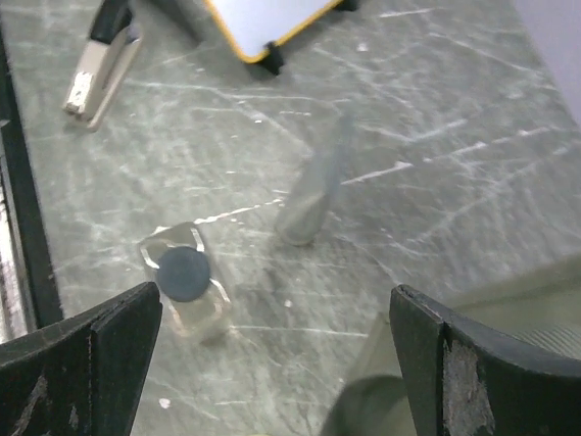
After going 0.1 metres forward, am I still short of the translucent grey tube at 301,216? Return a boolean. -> True
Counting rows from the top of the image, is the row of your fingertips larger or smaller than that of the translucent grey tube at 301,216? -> Larger
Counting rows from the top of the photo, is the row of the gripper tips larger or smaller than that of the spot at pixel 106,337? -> Smaller
